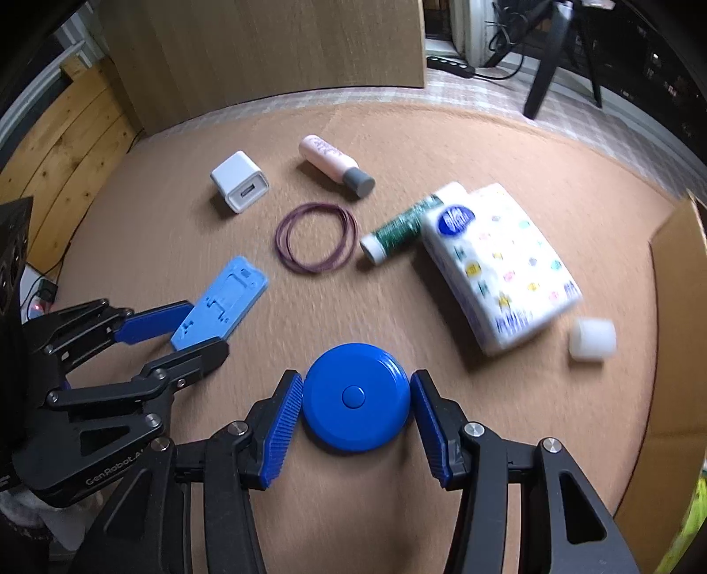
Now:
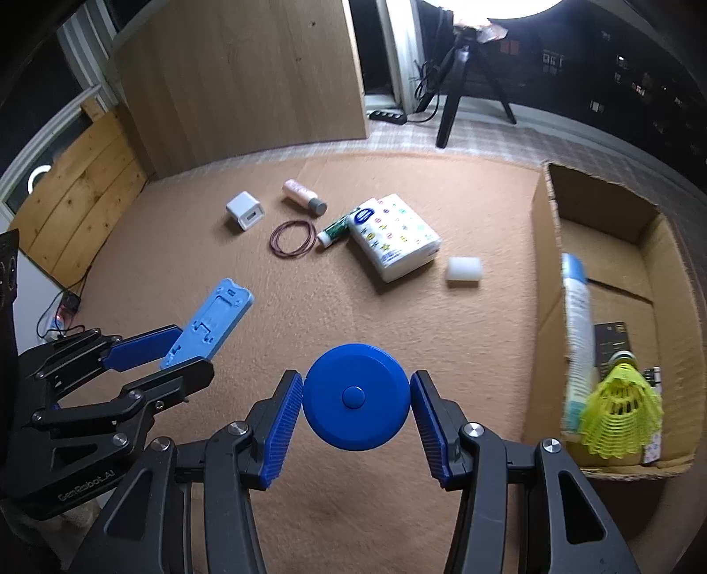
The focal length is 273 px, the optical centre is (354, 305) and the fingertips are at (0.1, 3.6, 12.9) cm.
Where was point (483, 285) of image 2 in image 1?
[607, 364]
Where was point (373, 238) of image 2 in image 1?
[479, 275]
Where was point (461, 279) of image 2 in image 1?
[591, 357]
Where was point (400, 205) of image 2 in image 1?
[517, 212]
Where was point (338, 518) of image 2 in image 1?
out of view
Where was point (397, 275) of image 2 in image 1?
[509, 348]
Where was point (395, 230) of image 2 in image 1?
[518, 266]
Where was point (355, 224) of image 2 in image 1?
[439, 234]
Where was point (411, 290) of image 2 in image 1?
[519, 370]
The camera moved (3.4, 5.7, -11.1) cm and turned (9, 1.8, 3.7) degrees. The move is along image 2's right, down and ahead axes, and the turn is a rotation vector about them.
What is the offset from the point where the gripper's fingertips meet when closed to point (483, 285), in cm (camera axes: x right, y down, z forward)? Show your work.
Match in image 1: (607, 364)
Lens distortion: too large to triangulate
Estimated depth ≈ 21.0 cm
Right of the camera ≈ 10.9 cm
Down from the camera ≈ -1.7 cm
Offset = (right, down, depth) - fingertips = (10.9, -1.7, 21.0) - (0.1, 3.6, 12.9) = (10.8, -5.3, 8.1) cm
Is that point where the fingertips would close? no
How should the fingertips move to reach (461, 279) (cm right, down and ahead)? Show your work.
Match in image 1: (591, 357)
Lens distortion: too large to triangulate
Estimated depth ≈ 21.0 cm
Right of the camera ≈ 8.7 cm
Down from the camera ≈ -2.1 cm
Offset = (right, down, depth) - fingertips = (8.7, -2.1, 21.0) - (0.1, 3.6, 12.9) = (8.6, -5.7, 8.1) cm
Is that point where the fingertips would close? no
